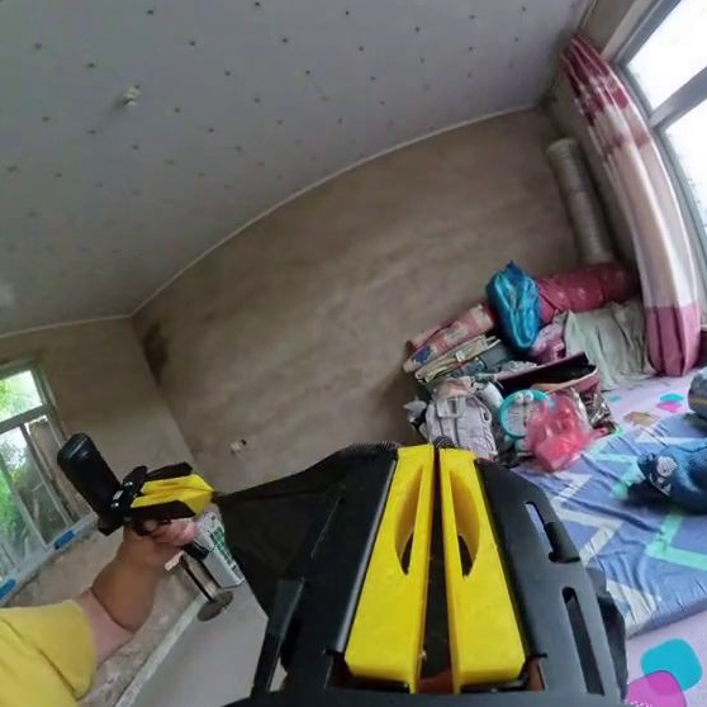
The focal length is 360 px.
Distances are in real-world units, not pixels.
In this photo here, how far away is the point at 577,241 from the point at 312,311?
7.336ft

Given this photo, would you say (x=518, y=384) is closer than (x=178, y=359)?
Yes

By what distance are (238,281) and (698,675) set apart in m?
3.785

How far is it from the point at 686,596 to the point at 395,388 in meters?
2.616

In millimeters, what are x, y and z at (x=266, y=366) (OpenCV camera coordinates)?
(-810, 102, 3359)

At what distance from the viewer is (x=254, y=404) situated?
3.441 meters

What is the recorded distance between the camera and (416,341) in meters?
2.804

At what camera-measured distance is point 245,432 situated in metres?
3.511

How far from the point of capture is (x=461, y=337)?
7.663 feet

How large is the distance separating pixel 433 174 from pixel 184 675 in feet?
14.001

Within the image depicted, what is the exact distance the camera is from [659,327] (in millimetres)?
1596

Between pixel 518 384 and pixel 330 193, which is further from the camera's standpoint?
pixel 330 193

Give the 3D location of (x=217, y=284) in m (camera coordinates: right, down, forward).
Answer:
(-1.328, -0.707, 3.475)

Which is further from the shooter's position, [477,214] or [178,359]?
[178,359]

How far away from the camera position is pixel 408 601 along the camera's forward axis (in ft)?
0.191

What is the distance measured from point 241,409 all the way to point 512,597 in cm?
366.0

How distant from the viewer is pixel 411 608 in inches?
2.22

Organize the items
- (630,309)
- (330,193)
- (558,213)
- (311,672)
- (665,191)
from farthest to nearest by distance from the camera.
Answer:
(330,193)
(558,213)
(630,309)
(665,191)
(311,672)

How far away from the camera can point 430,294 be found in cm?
284.2

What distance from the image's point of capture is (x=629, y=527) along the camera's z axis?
67.5cm

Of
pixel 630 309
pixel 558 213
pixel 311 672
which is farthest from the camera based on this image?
pixel 558 213

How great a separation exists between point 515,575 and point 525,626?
0.040 feet

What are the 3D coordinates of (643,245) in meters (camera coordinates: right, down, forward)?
(1.561, -0.736, 1.588)
